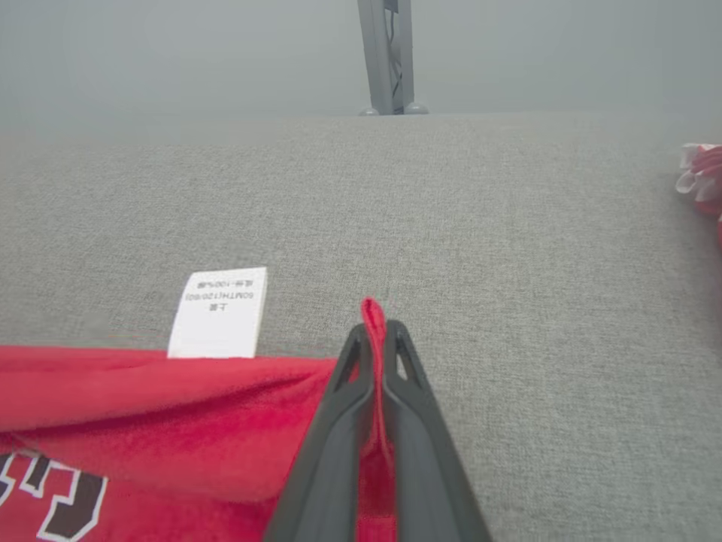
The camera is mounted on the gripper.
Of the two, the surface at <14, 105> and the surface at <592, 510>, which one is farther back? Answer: The surface at <14, 105>
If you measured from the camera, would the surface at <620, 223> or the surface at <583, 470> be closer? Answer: The surface at <583, 470>
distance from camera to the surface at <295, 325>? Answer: 18.0 cm
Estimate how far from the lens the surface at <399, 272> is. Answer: 19.6 cm
